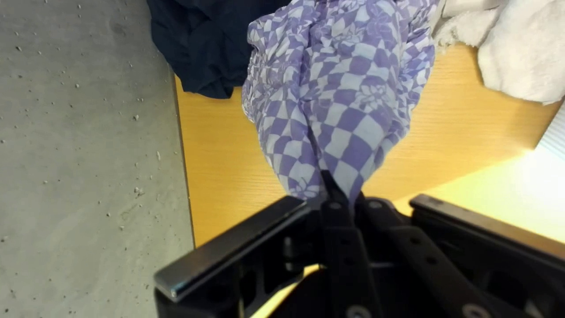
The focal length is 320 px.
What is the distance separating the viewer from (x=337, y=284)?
0.08m

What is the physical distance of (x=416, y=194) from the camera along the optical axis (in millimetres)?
499

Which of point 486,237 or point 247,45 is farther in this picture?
point 247,45

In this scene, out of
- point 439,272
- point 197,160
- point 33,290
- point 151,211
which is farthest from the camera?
point 197,160

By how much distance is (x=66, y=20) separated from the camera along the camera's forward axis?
1.012ft

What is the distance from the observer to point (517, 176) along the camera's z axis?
467 millimetres

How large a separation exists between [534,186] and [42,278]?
618 mm

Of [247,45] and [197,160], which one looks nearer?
[247,45]

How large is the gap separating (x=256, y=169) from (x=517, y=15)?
1.324ft

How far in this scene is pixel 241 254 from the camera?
3.77 inches

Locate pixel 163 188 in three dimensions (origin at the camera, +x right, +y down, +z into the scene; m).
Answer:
(-0.184, 0.045, 0.502)

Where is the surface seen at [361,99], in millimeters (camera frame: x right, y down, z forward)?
(39, -31, 163)

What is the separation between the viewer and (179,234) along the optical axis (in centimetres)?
56.0

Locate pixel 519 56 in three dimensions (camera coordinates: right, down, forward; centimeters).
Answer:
(29.4, -12.8, 40.2)

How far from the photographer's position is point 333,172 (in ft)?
0.49

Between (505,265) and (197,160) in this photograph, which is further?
(197,160)

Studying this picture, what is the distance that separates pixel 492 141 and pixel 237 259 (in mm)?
475

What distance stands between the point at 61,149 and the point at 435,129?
45.8 centimetres

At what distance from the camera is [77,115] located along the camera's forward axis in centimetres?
33.4

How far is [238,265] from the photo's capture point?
94mm

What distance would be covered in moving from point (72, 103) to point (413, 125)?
0.42 metres

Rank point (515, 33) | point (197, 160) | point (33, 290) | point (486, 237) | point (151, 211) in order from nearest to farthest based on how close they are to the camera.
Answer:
point (486, 237)
point (33, 290)
point (515, 33)
point (151, 211)
point (197, 160)

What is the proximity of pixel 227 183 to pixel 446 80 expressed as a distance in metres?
0.37
